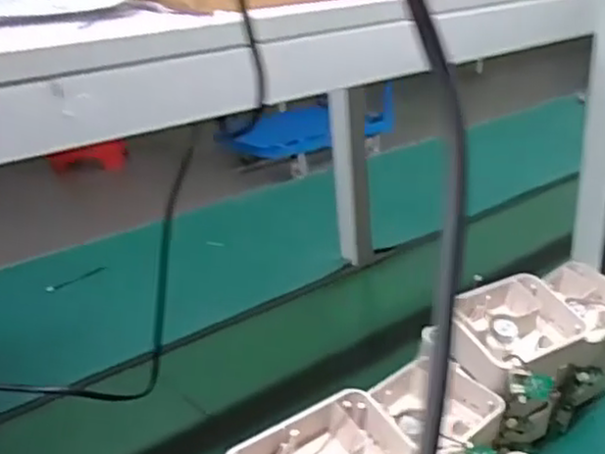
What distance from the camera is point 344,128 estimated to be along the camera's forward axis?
1098 mm

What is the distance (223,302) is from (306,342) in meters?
0.303

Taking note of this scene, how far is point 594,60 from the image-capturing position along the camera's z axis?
725mm

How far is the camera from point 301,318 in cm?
113.3

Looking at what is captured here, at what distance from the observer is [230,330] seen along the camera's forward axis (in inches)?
42.40

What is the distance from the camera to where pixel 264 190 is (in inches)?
55.84

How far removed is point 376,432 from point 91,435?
45.2 cm

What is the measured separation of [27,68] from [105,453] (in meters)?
0.573

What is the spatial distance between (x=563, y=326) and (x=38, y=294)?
0.845 metres

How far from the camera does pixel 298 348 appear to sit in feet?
3.689

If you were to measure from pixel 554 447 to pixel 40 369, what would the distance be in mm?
846

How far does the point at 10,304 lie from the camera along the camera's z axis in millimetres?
1162

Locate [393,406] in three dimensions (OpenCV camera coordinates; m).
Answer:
(0.085, 0.169, 0.638)

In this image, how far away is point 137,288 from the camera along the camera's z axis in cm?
127.7

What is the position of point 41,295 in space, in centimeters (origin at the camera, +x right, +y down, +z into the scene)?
(-40.0, 11.6, 118.9)

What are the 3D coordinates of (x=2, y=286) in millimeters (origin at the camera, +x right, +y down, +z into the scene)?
(-443, 99, 1157)

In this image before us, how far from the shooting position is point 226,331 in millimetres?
1074

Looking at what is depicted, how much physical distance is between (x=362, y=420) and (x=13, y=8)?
1.176ft
